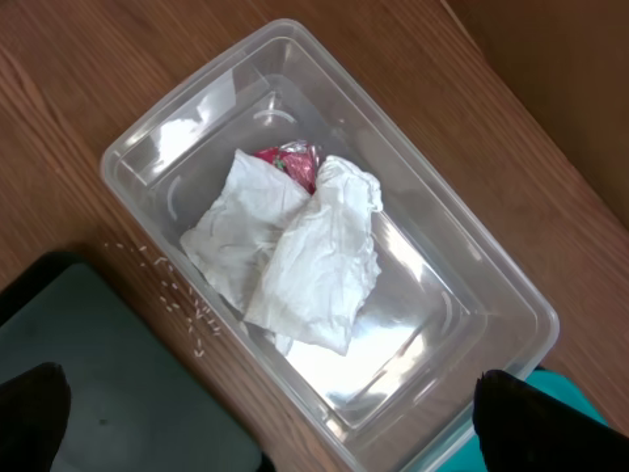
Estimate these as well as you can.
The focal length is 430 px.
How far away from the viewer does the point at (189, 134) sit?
From the viewpoint of this photo, the point at (189, 134) is 13.9 inches away.
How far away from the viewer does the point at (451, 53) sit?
From the viewpoint of this photo, the point at (451, 53) is 18.0 inches away.
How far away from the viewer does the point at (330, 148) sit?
From the viewpoint of this photo, the point at (330, 148) is 16.2 inches away.
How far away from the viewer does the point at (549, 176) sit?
From the viewpoint of this photo, the point at (549, 176) is 18.1 inches away.
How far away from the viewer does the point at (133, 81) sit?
From the viewpoint of this photo, the point at (133, 81) is 15.5 inches away.
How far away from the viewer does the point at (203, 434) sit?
From the viewpoint of this photo, the point at (203, 434) is 14.5 inches away.
